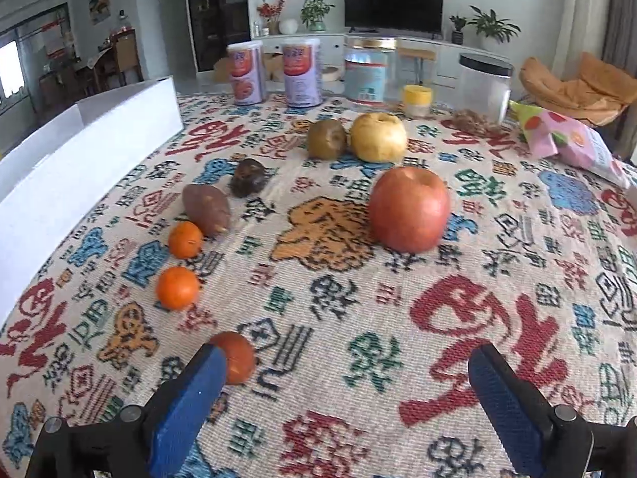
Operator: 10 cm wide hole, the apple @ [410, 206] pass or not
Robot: Yep
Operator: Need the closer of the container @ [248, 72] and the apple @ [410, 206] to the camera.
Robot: The apple is closer to the camera.
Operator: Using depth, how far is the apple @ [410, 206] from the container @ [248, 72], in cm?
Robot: About 42.9 cm, straight-line.
